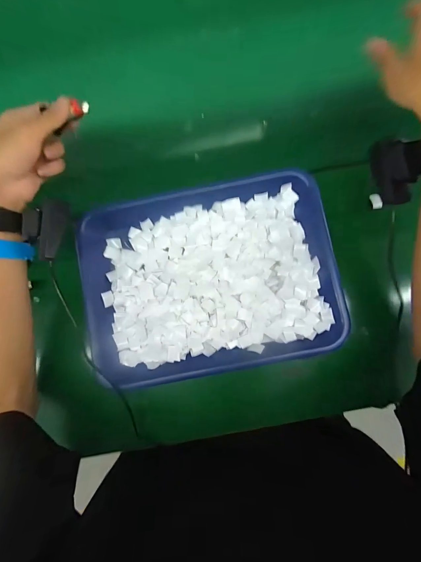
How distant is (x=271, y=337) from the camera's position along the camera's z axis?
0.352 m

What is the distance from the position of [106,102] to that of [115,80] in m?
0.051

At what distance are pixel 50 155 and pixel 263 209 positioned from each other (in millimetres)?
282

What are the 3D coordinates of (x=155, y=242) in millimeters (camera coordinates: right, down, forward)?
(-80, -56, 382)

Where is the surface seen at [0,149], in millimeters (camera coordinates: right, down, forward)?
(-217, -136, 270)

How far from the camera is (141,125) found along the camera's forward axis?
667 millimetres

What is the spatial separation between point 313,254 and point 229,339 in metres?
0.166

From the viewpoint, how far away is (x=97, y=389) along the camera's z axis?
433 millimetres

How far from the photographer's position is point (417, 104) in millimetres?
250

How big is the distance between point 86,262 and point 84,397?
0.224 m

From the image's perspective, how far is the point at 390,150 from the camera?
276 mm

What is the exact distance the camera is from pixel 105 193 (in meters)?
0.641

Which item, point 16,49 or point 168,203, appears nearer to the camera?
point 168,203

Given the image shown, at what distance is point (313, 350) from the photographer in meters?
0.340

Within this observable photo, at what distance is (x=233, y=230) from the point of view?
0.371m

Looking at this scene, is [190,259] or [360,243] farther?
[360,243]

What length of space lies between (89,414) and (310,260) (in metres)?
0.416

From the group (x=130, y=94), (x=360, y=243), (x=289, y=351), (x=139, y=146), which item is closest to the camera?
(x=289, y=351)

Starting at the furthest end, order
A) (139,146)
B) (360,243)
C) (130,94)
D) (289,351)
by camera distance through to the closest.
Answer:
(139,146), (130,94), (360,243), (289,351)

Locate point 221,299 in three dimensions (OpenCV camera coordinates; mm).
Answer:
(16, 26, 364)

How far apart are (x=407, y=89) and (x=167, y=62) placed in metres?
0.581

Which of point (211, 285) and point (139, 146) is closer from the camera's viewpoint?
point (211, 285)

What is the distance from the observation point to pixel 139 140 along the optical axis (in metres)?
0.678
